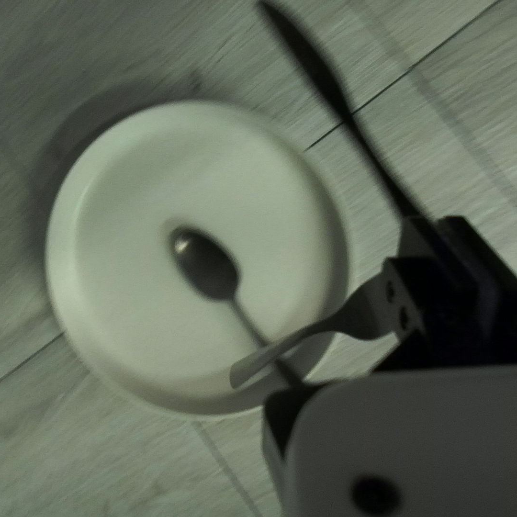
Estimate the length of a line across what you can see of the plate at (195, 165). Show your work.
Real span ≈ 24.8 cm
Edge pixels: (105, 381), (278, 130)
Apparent span = sqrt((278 - 105)^2 + (381 - 130)^2) = 305 px
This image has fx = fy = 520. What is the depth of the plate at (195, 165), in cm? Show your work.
Depth = focal length * real span / apparent span = 520 * 24.8 / 305 = 42.3 cm
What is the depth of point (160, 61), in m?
0.427
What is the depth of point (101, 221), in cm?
44.3
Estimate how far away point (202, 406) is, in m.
0.421
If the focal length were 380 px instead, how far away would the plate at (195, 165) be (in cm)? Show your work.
Depth = focal length * real span / apparent span = 380 * 24.8 / 305 = 30.9 cm
